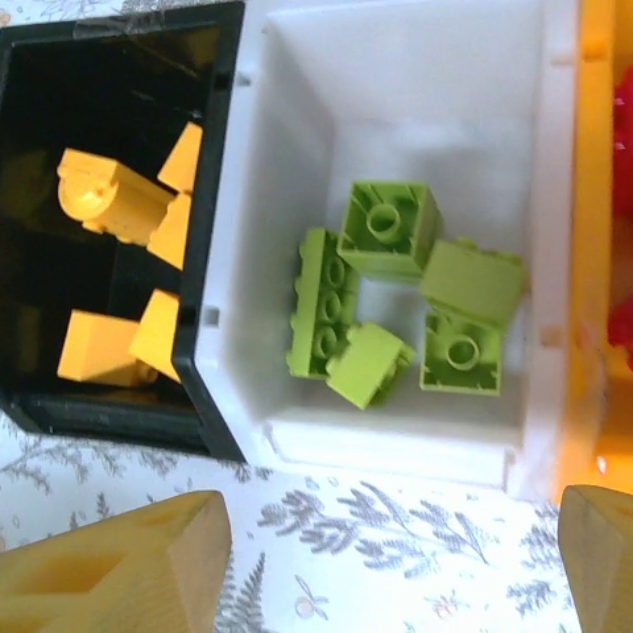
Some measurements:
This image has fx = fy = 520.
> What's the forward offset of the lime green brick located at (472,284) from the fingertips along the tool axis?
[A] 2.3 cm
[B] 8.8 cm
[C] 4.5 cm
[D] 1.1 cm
B
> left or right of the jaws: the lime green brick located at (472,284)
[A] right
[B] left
A
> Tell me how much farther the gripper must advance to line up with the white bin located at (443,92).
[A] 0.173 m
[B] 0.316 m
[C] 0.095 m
A
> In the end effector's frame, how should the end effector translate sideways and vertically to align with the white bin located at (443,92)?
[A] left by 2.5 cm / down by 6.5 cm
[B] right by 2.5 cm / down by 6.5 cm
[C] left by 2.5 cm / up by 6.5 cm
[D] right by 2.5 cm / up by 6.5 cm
D
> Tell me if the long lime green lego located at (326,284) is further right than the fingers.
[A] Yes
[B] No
B
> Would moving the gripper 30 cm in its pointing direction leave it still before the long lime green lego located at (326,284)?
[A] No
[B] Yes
A
